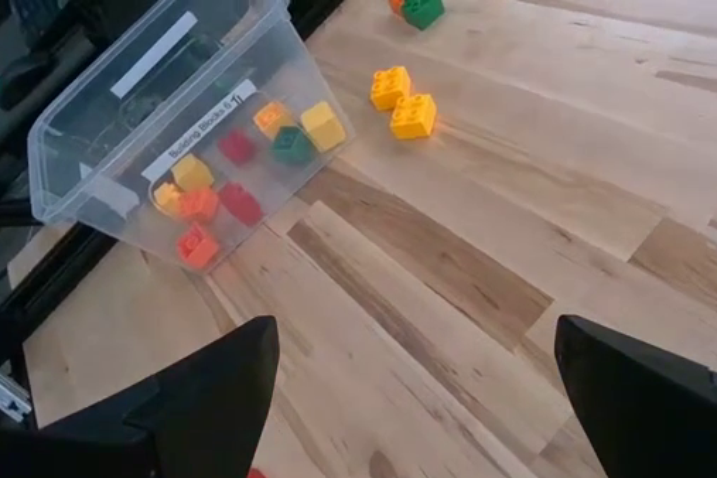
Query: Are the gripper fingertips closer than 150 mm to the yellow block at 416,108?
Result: no
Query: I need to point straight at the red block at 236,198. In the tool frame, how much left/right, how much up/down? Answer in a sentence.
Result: In the tool frame, pointing the fingers straight at the red block at 236,198 calls for a shift of 138 mm to the left and 42 mm down.
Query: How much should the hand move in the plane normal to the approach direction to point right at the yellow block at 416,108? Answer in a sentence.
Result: Shift 21 mm to the right and 35 mm up.
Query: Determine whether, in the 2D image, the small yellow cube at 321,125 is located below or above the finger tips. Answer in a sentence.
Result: The small yellow cube at 321,125 appears above the finger tips in the 2D image.
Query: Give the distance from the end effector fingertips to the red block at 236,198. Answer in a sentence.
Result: Distance is 338 mm.
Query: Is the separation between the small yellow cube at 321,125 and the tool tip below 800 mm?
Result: yes
